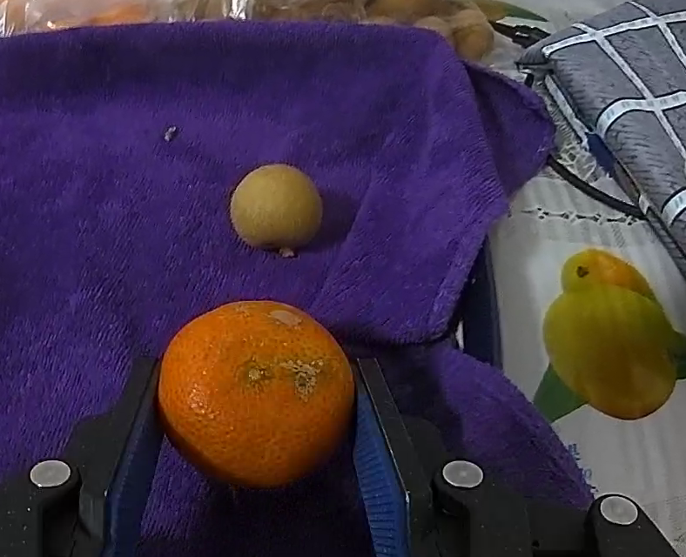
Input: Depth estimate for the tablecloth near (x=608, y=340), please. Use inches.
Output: roughly 6 in
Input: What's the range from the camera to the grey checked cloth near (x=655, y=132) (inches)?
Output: roughly 7 in
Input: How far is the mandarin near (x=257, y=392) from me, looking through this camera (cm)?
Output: roughly 10 cm
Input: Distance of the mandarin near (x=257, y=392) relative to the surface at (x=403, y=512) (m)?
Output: roughly 0.04 m
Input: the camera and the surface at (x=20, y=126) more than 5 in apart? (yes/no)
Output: yes
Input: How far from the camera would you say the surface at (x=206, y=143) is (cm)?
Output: roughly 20 cm
